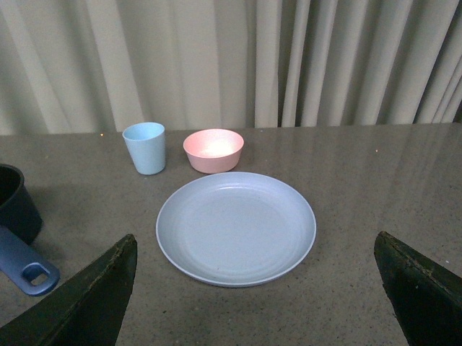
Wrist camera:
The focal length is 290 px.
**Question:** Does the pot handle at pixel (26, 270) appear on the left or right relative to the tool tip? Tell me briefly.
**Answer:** Left, no doubt.

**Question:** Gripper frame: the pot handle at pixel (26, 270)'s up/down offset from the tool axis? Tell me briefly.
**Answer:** About 14.1 cm down.

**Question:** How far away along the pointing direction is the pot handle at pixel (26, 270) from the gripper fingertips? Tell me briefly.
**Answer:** 11.0 cm in the pointing direction.

